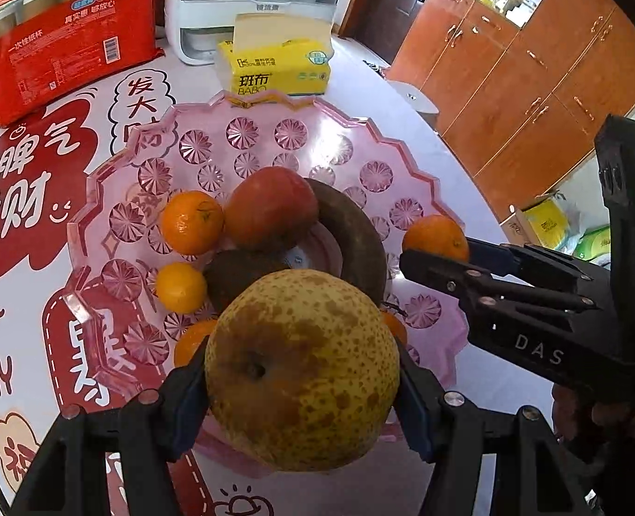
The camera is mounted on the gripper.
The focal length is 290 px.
**Question:** Farther one, the spot at pixel (91, 109) or the large speckled yellow-brown pear at (302, 371)?
[A] the large speckled yellow-brown pear at (302, 371) [B] the spot at pixel (91, 109)
**Answer:** B

**Question:** Farther one, the spot at pixel (222, 170) or the spot at pixel (389, 358)?
[A] the spot at pixel (222, 170) [B] the spot at pixel (389, 358)
**Answer:** A

**Question:** Farther one, the spot at pixel (349, 68) or the spot at pixel (153, 242)?
[A] the spot at pixel (153, 242) [B] the spot at pixel (349, 68)
**Answer:** B

**Question:** Range to the spot at pixel (456, 244)?
[A] 154 mm [B] 79 mm
**Answer:** A

